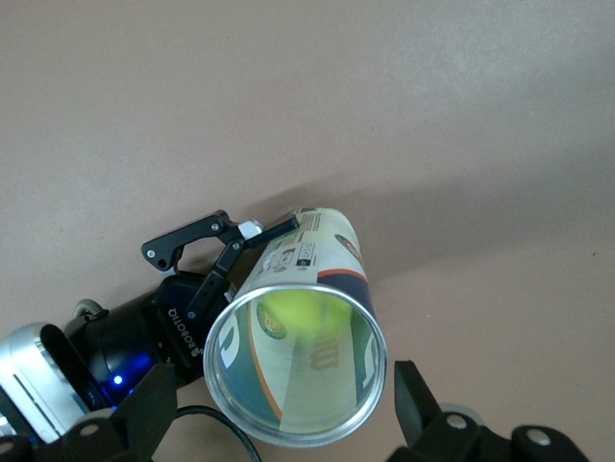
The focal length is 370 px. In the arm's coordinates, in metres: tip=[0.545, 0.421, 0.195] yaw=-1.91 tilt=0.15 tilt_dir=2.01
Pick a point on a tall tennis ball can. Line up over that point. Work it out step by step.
Tall tennis ball can: pixel (295, 355)
Where the gripper would land: (304, 300)
Offset right in the image ≈ -0.003 m
Offset up in the image ≈ -0.027 m
Image right, in the arm's axes = (cos(yaw), sin(yaw)) = (cos(-1.91), sin(-1.91)) = (-0.333, -0.943)
Image up, in the arm's axes = (-sin(yaw), cos(yaw)) = (0.943, -0.333)
Move = offset right × image right + offset up × image up = -0.003 × (-0.333, -0.943) + (-0.027) × (0.943, -0.333) = (-0.024, 0.012) m
Target = tip + move = (0.545, 0.421) + (-0.024, 0.012) = (0.521, 0.433) m
Length of the move = √((-0.024)² + 0.012²) = 0.027 m
Lined up to begin with (within 0.02 m)? 0.027 ≥ 0.02, so no
